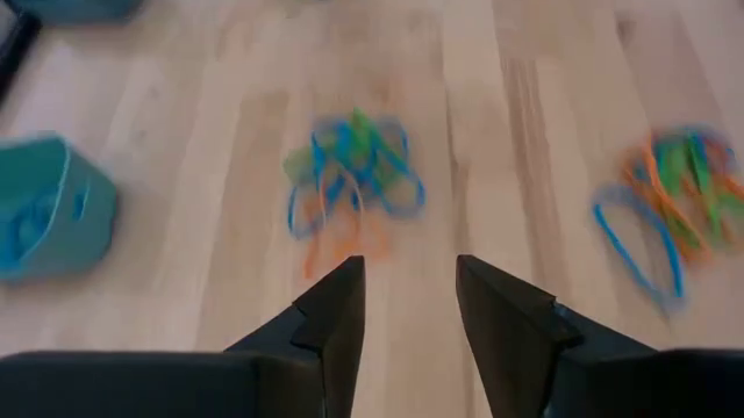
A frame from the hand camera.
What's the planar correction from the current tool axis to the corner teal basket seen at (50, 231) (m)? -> 0.238 meters to the left; 0.046 meters down
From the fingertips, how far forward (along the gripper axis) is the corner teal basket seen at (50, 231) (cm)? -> ~14.3 centimeters
